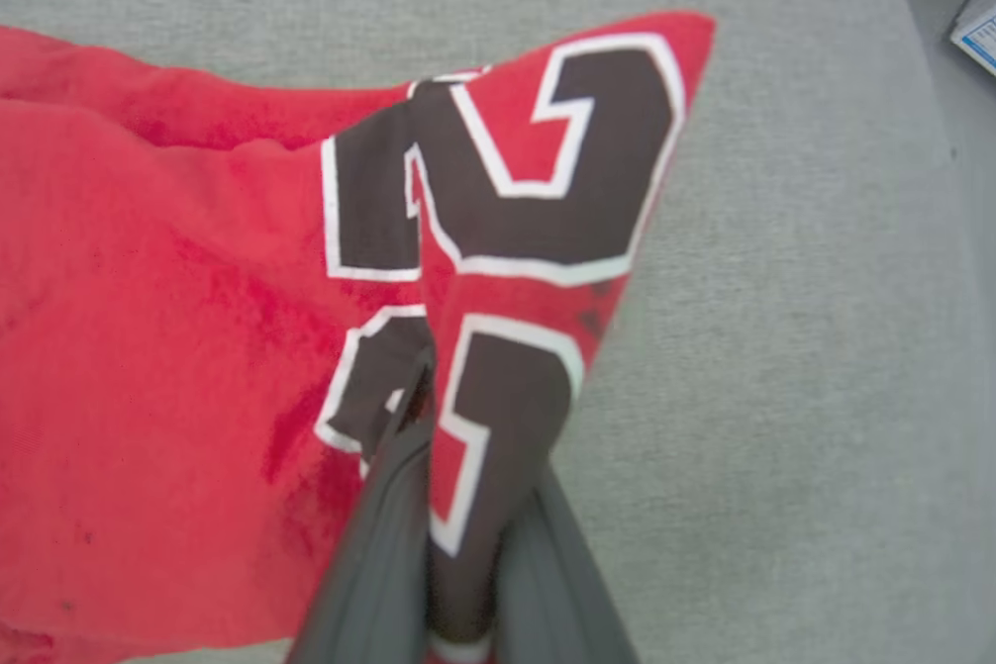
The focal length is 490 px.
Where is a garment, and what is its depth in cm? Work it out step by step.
Location: (153, 255)
Opposite edges: (261, 89), (272, 637)
Apparent span = √((272 − 261)² + (637 − 89)²) = 548 px
Physical span ≈ 16.1 cm
Depth = focal length × physical span ÷ apparent span = 490 × 16.1 ÷ 548 = 14.4 cm
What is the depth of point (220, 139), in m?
0.14
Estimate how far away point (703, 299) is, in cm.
16.1
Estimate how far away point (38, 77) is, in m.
0.14
